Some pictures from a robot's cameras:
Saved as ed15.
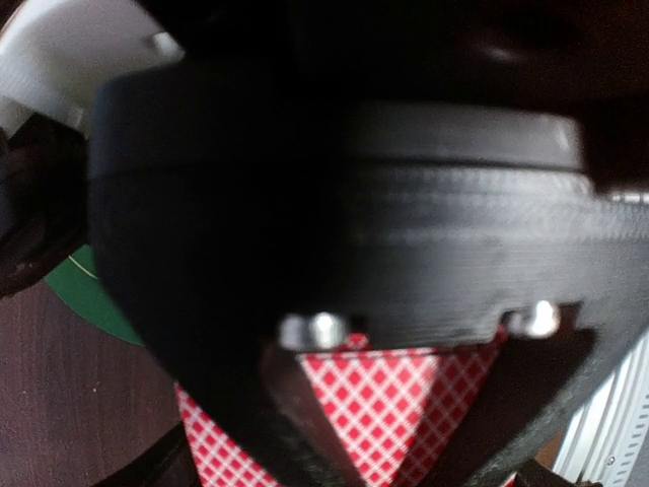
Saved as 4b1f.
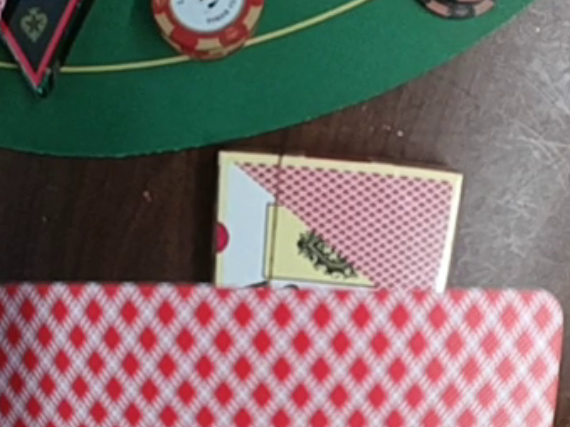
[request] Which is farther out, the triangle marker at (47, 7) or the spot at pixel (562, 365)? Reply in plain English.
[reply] The spot at pixel (562, 365), I'd say.
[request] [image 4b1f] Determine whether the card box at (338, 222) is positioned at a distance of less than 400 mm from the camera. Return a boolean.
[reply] True
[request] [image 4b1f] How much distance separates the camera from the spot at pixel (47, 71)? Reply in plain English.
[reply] It's about 211 mm away.
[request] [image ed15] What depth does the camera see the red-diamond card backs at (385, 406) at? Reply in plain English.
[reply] It's about 63 mm away.
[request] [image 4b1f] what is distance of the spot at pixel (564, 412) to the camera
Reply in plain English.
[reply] That's 245 mm.
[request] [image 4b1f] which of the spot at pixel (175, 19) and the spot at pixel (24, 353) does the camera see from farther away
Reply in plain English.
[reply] The spot at pixel (175, 19) is farther.
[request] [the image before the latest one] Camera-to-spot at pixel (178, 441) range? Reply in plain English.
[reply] Maybe 68 mm.
